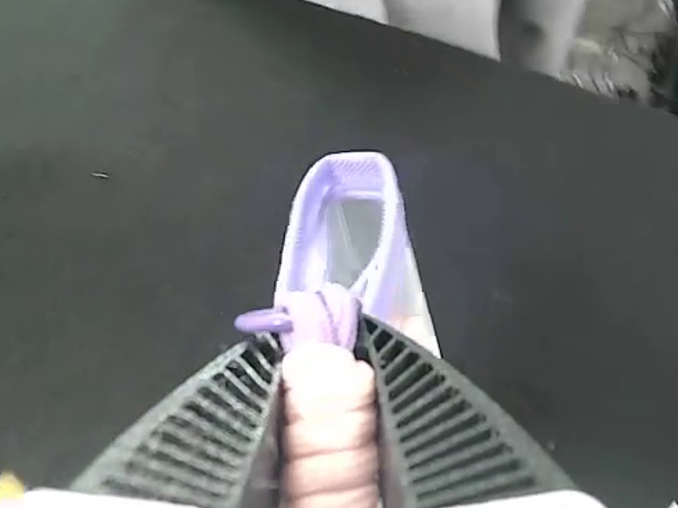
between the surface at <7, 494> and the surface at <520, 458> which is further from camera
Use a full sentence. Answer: Between the surface at <7, 494> and the surface at <520, 458>, the object deeper in the scene is the surface at <7, 494>.
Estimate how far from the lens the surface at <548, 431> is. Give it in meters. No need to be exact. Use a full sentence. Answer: The distance from the camera to the surface at <548, 431> is 0.36m.
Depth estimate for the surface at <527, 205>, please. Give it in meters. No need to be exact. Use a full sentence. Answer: Measured from the camera, the surface at <527, 205> is 0.40m away.
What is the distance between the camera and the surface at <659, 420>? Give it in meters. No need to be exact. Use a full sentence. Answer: The surface at <659, 420> appears at a camera distance of 0.36m.
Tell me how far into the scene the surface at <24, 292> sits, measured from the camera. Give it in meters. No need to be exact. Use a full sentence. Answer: From the lens, the surface at <24, 292> is about 0.39m away.
